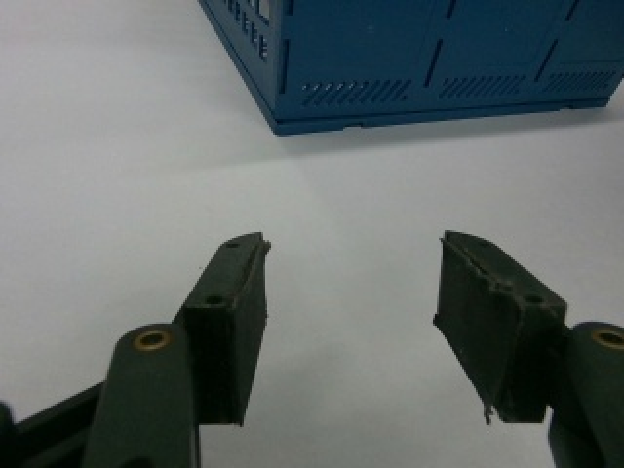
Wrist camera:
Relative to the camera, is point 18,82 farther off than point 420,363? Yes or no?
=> Yes
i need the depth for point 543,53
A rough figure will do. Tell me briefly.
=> Estimated at 244mm.
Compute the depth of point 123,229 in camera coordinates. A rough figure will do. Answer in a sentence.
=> I'd say 157mm.
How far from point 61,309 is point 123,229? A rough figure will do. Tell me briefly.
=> Straight line: 37mm.
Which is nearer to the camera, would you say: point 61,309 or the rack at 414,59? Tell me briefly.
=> Point 61,309.
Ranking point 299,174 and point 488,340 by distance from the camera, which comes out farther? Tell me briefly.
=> Probably point 299,174.
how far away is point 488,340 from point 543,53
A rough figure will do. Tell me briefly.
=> ~233mm
